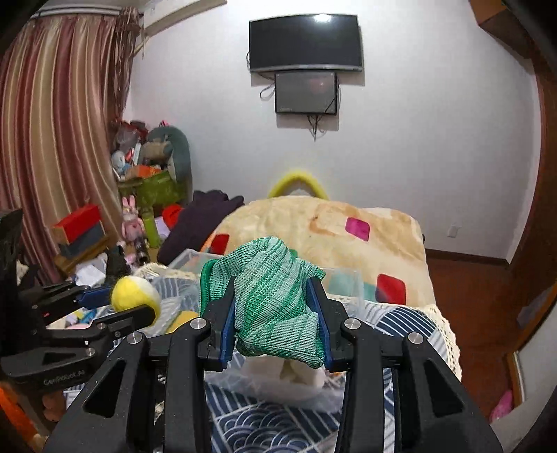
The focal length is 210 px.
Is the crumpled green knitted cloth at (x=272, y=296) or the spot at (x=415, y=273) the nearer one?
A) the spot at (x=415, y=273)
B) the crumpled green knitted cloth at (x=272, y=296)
B) the crumpled green knitted cloth at (x=272, y=296)
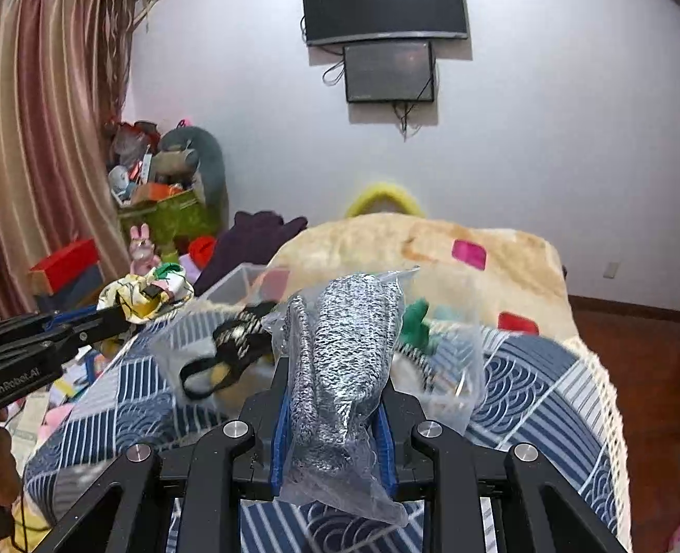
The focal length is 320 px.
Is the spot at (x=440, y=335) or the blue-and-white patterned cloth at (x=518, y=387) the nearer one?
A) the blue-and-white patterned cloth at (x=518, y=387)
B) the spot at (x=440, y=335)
A) the blue-and-white patterned cloth at (x=518, y=387)
